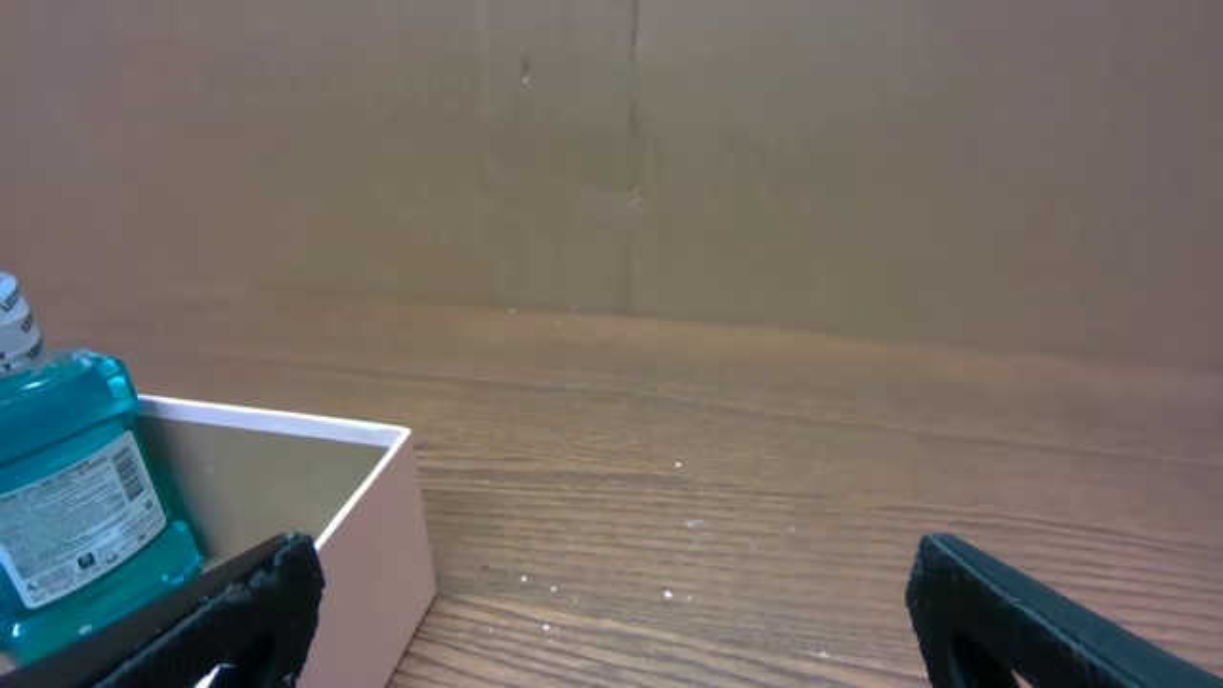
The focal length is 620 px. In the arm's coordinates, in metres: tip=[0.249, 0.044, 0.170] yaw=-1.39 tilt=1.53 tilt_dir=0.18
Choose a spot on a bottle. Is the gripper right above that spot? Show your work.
Bottle: pixel (100, 553)
Spot straight below the gripper: below the image
Gap right in the image ≈ -0.222 m
Gap up in the image ≈ 0.131 m
Image right, in the arm's axes = (cos(yaw), sin(yaw)) = (cos(-1.39), sin(-1.39)) = (0.180, -0.984)
Image up, in the arm's axes = (-sin(yaw), cos(yaw)) = (0.984, 0.180)
Move = gap right × image right + gap up × image up = -0.222 × (0.180, -0.984) + 0.131 × (0.984, 0.180) = (0.089, 0.242) m
New position = tip + move = (0.249, 0.044) + (0.089, 0.242) = (0.338, 0.286) m
Length of the move = √(0.089² + 0.242²) = 0.258 m
Lined up (within 0.02 m)? 0.258 ≥ 0.02, so no
